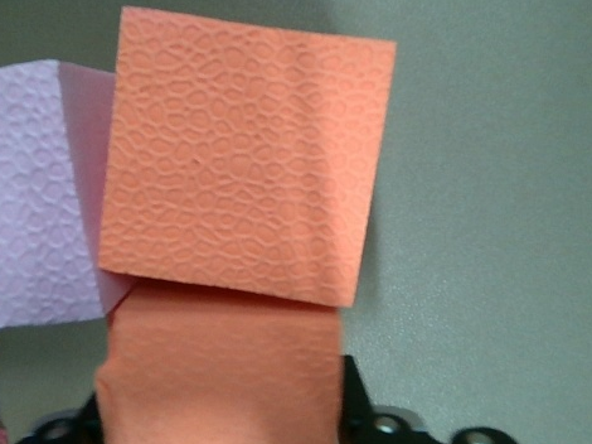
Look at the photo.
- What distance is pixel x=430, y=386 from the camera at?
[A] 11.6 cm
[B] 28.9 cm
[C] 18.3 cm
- C
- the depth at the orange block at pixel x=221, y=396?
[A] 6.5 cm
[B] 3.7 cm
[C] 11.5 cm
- C
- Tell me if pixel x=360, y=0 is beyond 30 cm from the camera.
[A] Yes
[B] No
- B
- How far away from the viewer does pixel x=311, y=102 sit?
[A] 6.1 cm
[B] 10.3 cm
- B
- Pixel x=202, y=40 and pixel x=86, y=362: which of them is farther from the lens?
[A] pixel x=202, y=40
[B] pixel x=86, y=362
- B
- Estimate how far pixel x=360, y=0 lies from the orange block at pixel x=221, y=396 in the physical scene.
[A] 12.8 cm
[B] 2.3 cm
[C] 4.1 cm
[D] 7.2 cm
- A
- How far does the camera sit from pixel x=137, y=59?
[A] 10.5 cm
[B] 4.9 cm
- A
